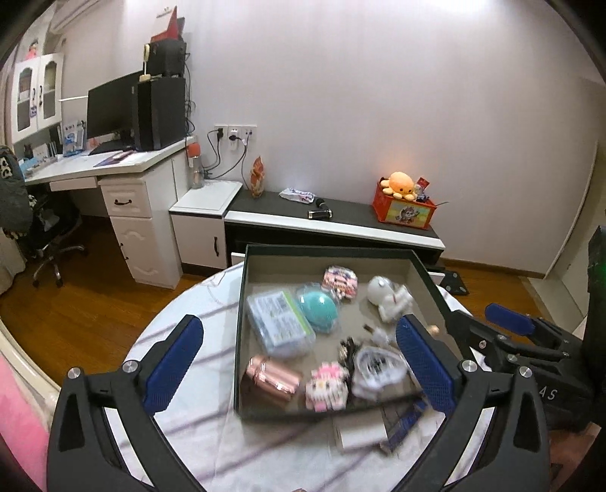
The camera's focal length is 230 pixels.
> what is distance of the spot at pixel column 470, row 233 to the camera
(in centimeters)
147.7
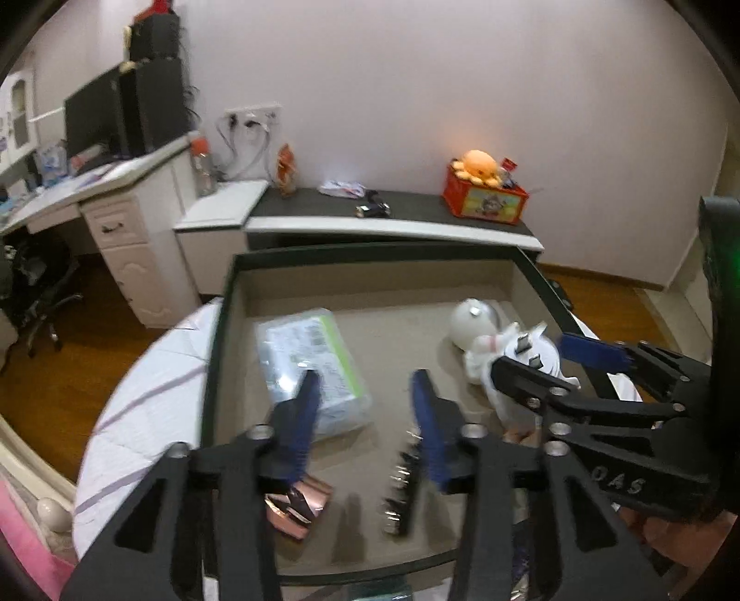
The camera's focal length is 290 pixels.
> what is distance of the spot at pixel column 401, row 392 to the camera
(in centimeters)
20.8
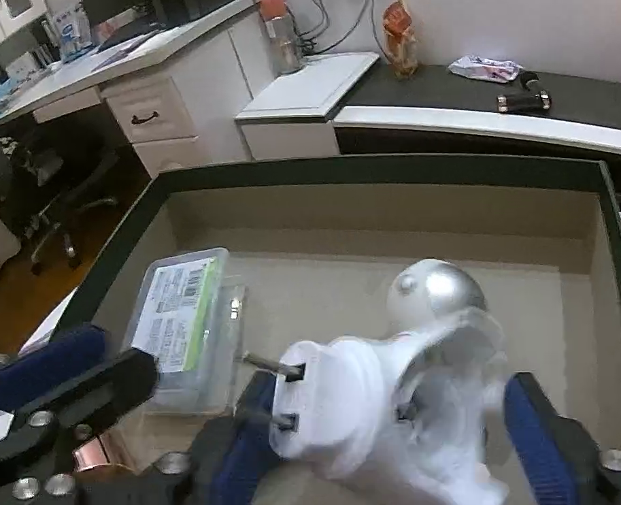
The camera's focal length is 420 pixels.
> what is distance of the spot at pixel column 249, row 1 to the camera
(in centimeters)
108.1
